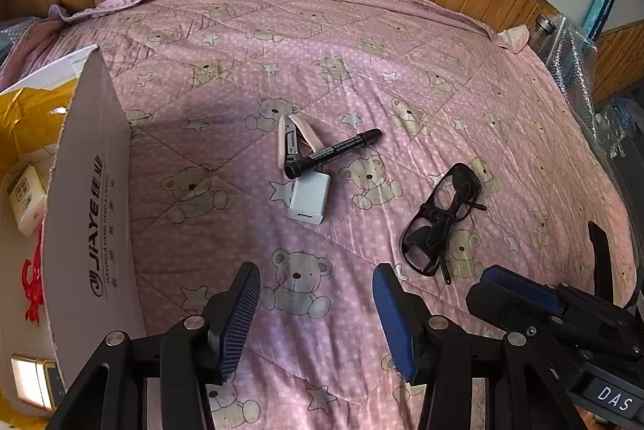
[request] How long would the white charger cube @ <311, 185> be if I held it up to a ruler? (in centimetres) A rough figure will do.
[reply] 5 cm
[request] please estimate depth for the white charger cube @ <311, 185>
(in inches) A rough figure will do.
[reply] 10 in
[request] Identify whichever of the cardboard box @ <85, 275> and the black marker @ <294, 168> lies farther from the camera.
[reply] the black marker
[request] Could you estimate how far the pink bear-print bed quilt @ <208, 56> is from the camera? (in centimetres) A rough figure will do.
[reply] 34 cm
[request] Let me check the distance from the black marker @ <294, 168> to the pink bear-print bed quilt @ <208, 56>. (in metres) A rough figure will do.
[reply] 0.25 m
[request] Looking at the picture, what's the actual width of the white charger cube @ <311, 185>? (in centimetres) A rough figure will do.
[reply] 3 cm
